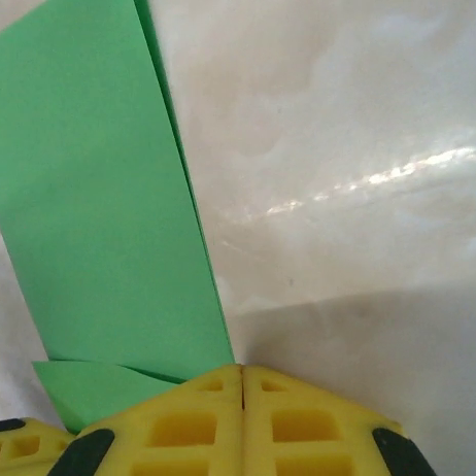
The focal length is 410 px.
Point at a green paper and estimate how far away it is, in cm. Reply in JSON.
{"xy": [60, 107], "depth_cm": 11.2}
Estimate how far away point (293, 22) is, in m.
0.07
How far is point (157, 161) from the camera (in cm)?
9.4
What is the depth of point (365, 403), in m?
0.08
